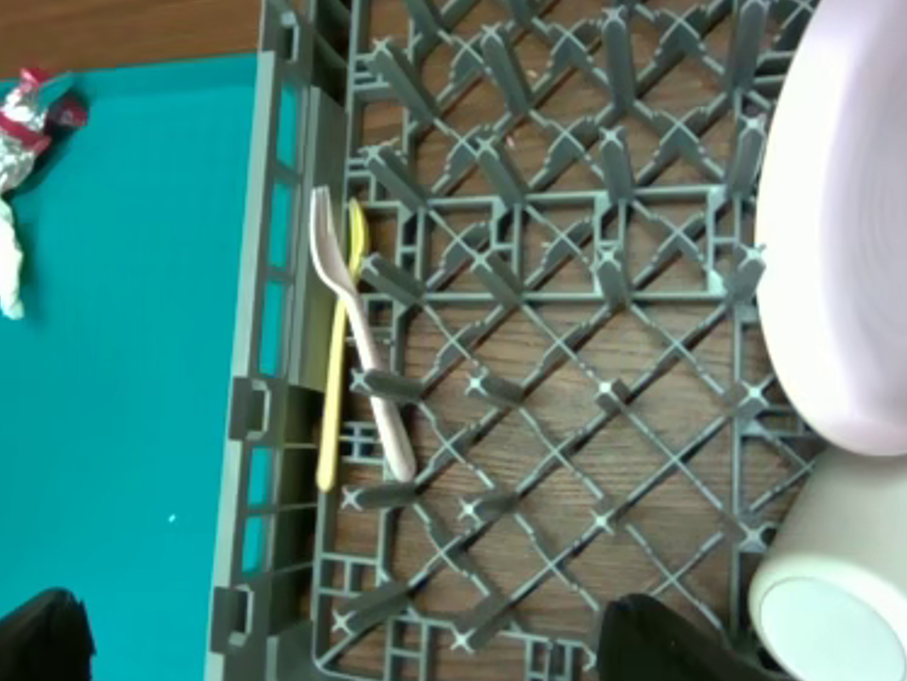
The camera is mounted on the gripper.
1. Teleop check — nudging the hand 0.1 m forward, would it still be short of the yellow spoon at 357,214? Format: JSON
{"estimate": true}
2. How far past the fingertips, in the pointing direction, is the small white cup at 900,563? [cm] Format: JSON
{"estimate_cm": 12.5}
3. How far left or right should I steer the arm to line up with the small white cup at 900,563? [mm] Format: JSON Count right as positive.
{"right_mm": 175}
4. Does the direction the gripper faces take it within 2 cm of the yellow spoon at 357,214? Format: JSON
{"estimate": false}
